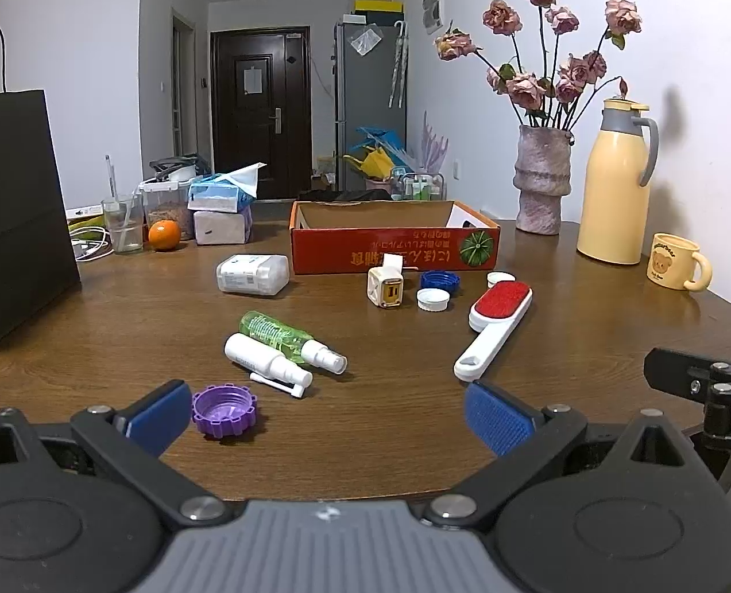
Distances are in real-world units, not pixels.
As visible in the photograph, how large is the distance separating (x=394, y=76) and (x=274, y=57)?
2.071 m

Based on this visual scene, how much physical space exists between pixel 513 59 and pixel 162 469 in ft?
5.761

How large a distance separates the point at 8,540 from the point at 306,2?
5350 mm

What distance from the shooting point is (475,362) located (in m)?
0.395

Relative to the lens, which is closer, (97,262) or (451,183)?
(97,262)

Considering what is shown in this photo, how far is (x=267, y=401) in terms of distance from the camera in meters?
0.358

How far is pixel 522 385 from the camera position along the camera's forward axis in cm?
38.5

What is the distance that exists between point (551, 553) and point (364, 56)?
350.7 centimetres

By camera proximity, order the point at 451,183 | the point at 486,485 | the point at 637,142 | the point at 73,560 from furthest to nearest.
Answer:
the point at 451,183
the point at 637,142
the point at 486,485
the point at 73,560

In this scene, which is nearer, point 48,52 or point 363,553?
point 363,553

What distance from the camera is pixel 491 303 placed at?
491mm

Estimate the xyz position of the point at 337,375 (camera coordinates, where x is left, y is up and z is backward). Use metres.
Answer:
(0.026, -0.075, -0.401)

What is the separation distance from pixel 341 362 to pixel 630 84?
38.92 inches

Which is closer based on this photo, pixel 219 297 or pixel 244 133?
pixel 219 297

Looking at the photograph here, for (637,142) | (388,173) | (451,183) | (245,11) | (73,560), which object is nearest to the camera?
(73,560)

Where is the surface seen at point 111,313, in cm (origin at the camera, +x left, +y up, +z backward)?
(33.7, -2.6, -50.0)

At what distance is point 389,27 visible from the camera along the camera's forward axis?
291.1 centimetres

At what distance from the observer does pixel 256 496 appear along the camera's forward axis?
0.849ft

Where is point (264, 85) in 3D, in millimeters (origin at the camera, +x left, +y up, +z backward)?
(1145, 2453, -4470)

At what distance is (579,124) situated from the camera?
1079 mm

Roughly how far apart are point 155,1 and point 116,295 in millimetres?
3214

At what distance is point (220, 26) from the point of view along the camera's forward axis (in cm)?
406.7

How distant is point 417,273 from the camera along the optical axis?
25.90 inches
